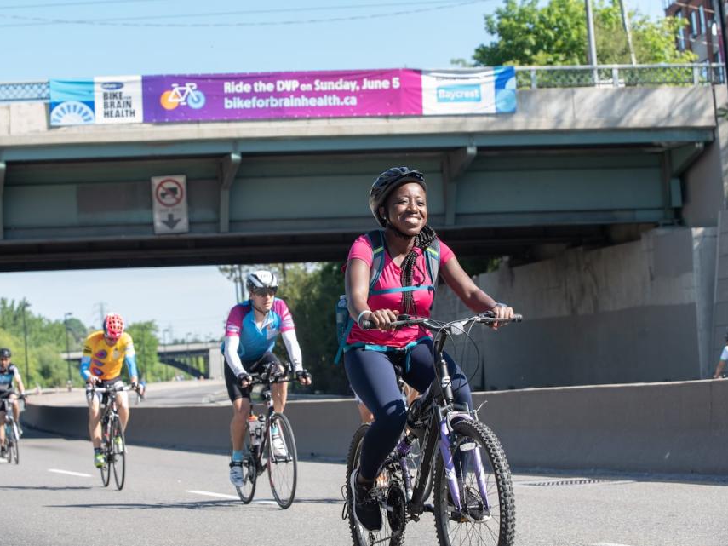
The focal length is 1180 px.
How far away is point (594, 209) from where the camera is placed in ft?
89.9

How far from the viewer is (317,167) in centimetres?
2719

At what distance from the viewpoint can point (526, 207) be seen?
27384 millimetres

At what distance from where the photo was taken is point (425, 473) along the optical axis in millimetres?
5542

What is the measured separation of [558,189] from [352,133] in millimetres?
5247

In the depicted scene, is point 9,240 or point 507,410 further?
point 9,240

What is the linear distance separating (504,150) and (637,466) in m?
16.2

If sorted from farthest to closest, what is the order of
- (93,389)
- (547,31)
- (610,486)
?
1. (547,31)
2. (93,389)
3. (610,486)

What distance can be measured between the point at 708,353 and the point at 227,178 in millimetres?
11169

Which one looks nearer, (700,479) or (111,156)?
(700,479)

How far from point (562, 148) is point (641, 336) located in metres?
4.96

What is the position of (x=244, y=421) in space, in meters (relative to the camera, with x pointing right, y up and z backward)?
(-1.03, -1.28, -10.23)

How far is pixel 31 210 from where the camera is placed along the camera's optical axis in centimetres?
2628

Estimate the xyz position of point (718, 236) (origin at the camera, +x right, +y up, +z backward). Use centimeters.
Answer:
(772, 80, -2591)

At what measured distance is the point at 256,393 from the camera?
5714 centimetres

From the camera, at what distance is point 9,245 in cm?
2815

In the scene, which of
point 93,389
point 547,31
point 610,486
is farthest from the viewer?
point 547,31

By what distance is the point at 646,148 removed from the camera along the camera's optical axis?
27633 mm

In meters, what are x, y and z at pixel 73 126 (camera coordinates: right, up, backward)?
(-6.21, 3.13, -25.28)

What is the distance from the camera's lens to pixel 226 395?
2686 inches

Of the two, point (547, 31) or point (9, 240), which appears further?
point (547, 31)

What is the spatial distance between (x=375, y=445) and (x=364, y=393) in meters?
0.26

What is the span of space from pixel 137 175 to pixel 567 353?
13.4m
